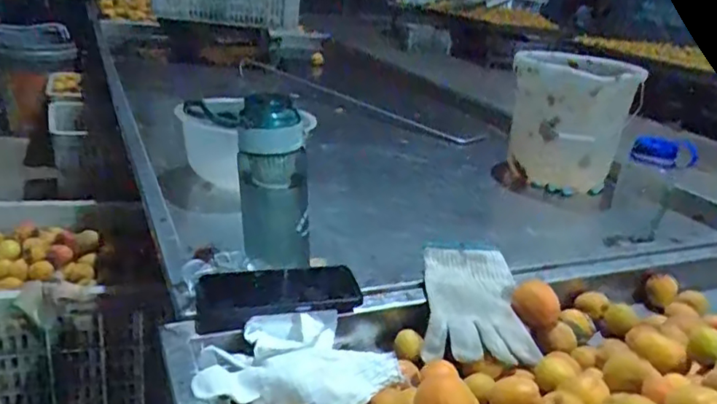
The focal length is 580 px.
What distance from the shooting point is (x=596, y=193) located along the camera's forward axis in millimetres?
1241

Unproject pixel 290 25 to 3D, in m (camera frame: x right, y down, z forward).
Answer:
(-0.233, -0.603, 1.990)

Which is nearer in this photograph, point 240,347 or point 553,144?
point 240,347

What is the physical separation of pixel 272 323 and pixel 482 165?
0.832 meters

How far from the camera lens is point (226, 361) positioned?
1.795 ft

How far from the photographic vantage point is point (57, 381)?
1018mm

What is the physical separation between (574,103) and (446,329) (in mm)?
693

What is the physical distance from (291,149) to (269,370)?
244mm

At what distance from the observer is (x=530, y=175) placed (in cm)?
122.9

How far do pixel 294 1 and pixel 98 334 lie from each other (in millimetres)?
1196

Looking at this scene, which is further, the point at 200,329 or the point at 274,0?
the point at 274,0

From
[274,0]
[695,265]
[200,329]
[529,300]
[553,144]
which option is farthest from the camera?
[274,0]

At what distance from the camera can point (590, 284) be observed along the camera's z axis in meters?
0.790

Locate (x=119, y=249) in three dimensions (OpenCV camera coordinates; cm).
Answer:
(-45.5, 9.1, 110.4)

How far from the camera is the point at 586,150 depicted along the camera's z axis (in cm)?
119.3

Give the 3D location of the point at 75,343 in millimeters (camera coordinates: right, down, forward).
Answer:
(-487, 243, 1000)

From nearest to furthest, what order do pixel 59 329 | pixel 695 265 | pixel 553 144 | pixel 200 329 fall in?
pixel 200 329 → pixel 695 265 → pixel 59 329 → pixel 553 144

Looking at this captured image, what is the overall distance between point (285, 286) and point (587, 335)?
1.198 ft

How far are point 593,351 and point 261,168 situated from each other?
16.59 inches

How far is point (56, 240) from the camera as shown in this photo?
3.630ft

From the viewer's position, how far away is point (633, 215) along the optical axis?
0.996 m

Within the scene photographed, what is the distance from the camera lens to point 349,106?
1387mm
